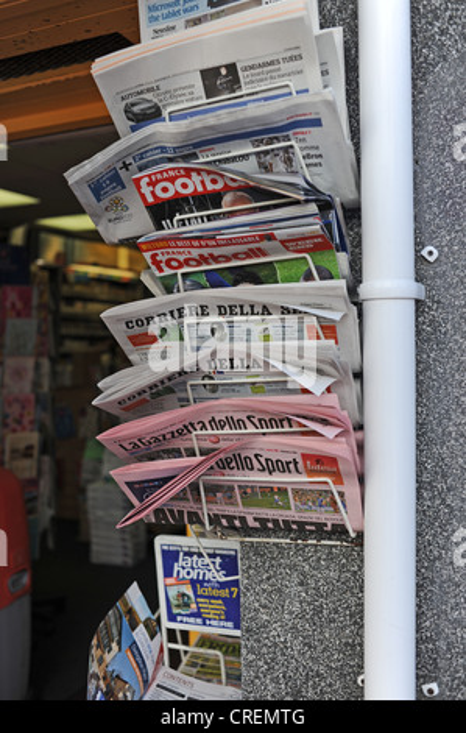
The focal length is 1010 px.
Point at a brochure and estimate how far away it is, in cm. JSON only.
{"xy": [139, 660], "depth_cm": 127.7}
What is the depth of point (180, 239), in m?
1.103
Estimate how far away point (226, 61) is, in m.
1.078
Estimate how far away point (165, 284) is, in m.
1.161
